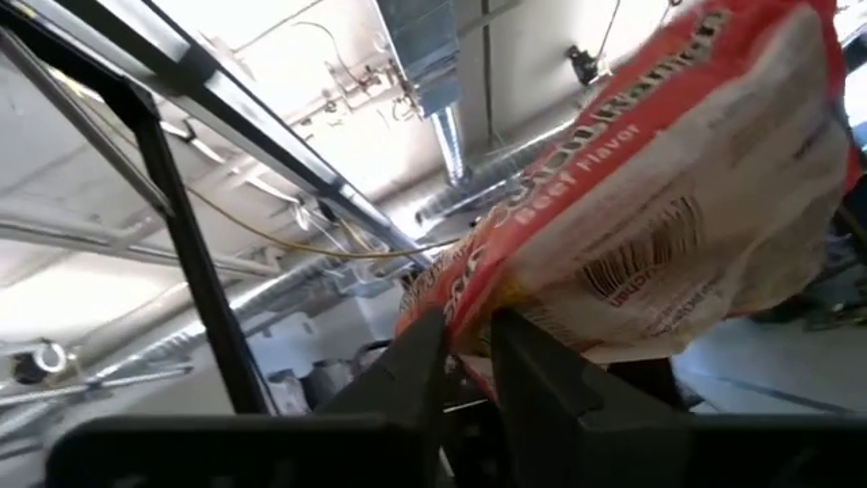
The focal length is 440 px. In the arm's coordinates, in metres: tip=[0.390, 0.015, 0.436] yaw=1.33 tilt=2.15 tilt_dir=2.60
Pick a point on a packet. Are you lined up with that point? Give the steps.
Packet: at (650, 232)
Going straight down, the gripper lands at: (472, 322)
Error right in the picture ≈ 0.046 m
Error up in the picture ≈ -0.011 m, ignoring height (the point only appears above the landing spot because of the viewpoint)
Picture right, in the arm's axes = (cos(yaw), sin(yaw)) = (cos(1.33), sin(1.33)) = (0.238, 0.971)
Picture up, in the arm's axes = (-sin(yaw), cos(yaw)) = (-0.971, 0.238)
Move = error right × picture right + error up × picture up = 0.046 × (0.238, 0.971) + (-0.011) × (-0.971, 0.238) = (0.022, 0.042) m
Target = tip + move = (0.390, 0.015) + (0.022, 0.042) = (0.412, 0.057) m
Length of the move = √(0.022² + 0.042²) = 0.047 m
Lined up (within 0.02 m)? 0.047 ≥ 0.02, so no
